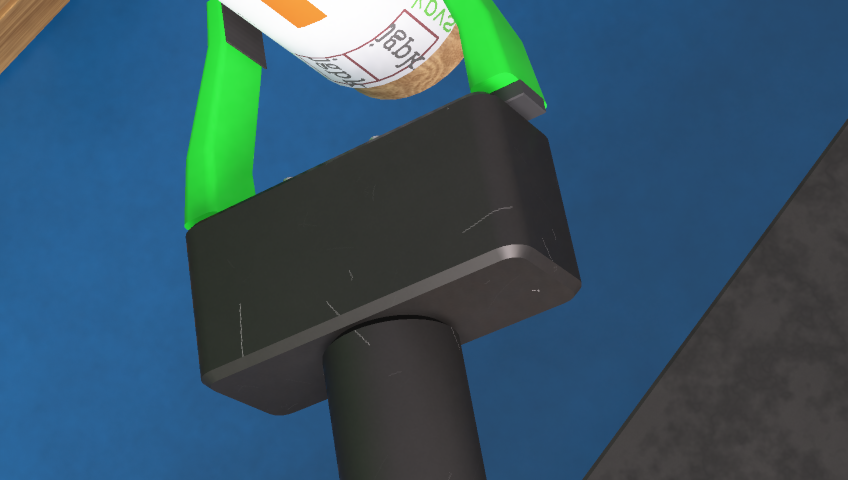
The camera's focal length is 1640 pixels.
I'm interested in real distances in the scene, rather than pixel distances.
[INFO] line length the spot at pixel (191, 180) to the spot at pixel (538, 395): 37.4in
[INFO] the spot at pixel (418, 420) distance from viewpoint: 18.9in
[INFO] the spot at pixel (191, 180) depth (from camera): 22.3in
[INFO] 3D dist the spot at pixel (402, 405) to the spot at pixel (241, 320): 2.7in
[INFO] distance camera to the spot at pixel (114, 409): 58.6in
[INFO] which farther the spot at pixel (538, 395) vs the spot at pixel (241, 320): The spot at pixel (538, 395)
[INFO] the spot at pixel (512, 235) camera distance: 18.9in
